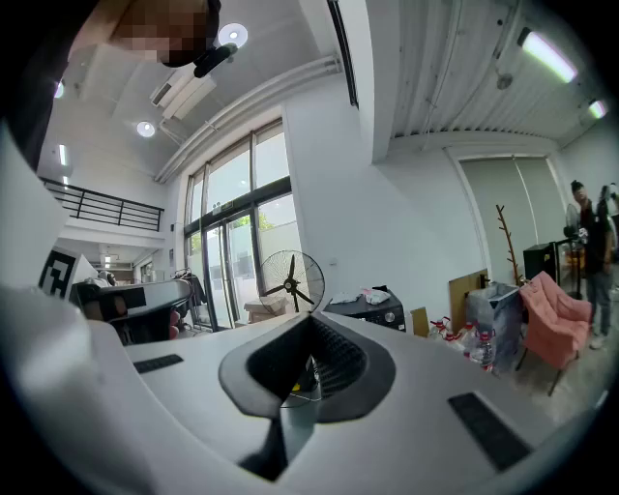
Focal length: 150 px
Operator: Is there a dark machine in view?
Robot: Yep.
